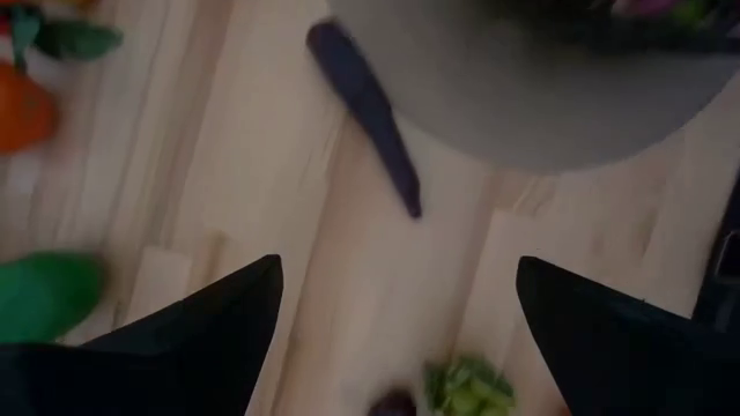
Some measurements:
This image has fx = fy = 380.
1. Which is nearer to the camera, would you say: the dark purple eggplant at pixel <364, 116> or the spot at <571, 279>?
The spot at <571, 279>.
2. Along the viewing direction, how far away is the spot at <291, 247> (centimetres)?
31.1 centimetres.
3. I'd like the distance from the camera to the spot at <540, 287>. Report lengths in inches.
3.7 inches.
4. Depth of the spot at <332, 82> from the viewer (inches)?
11.0 inches.
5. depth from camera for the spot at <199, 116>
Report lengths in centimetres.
30.2 centimetres.
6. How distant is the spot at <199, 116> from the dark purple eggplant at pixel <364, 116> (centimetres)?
13.7 centimetres.
